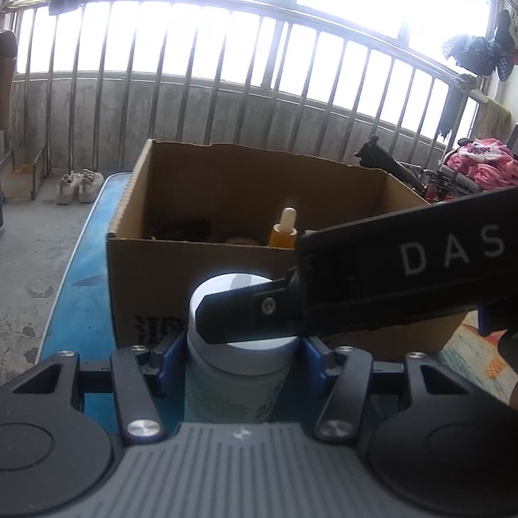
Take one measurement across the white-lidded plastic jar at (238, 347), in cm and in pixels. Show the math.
Actual span ≈ 3.9 cm
Opposite edges: (187, 346), (294, 350)
Apparent span = √((294 - 187)² + (350 - 346)²) = 107 px
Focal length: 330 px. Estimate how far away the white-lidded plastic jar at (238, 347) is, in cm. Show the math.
Depth = focal length · actual span / apparent span = 330 · 3.9 / 107 = 12.0 cm
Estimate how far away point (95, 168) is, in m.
1.798
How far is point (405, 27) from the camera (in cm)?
133.8
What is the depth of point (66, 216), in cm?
134.5
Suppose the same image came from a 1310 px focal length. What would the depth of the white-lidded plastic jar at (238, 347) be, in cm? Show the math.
Depth = focal length · actual span / apparent span = 1310 · 3.9 / 107 = 47.7 cm
